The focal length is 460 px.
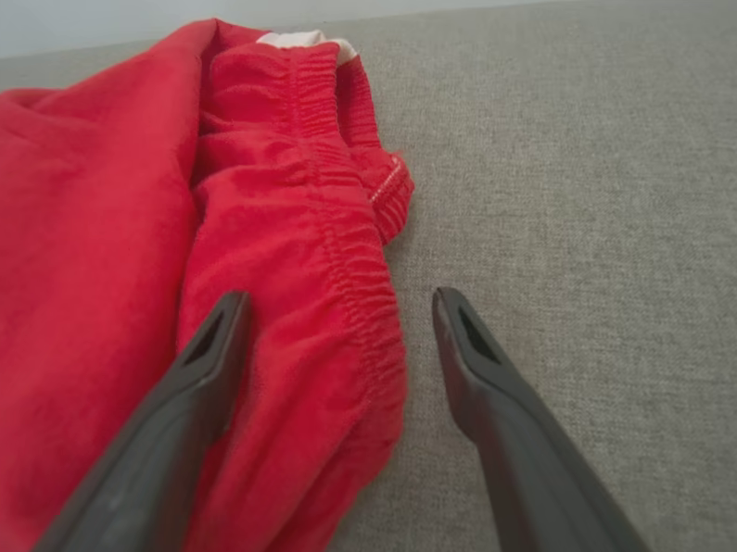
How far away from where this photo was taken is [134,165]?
0.115 m

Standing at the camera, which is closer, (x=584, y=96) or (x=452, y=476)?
(x=452, y=476)

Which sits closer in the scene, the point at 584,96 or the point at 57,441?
the point at 57,441

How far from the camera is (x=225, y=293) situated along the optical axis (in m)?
0.101

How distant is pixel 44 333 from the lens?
9.1 cm

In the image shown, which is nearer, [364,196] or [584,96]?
[364,196]

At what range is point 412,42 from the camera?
246mm

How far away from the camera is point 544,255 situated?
0.147 meters

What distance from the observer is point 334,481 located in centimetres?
9.9

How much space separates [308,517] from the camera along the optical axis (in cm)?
9.8

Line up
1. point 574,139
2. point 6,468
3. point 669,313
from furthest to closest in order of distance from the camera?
point 574,139 > point 669,313 > point 6,468

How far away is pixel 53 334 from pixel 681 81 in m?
0.242

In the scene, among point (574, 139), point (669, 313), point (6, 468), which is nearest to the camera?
point (6, 468)

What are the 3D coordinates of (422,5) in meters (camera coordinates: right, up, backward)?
(0.049, 0.248, -0.401)

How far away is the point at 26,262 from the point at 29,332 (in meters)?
0.018

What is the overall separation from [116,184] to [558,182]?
143 mm

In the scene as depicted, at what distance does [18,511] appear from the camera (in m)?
0.076

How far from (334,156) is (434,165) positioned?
0.205ft

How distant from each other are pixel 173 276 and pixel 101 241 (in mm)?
19

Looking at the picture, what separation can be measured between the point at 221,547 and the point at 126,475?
3.0 centimetres

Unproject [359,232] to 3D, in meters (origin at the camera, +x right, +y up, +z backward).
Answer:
(-0.002, 0.011, -0.110)

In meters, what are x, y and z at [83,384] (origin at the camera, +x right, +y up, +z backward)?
(-0.055, -0.021, -0.086)

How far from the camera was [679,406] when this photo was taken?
0.118 m
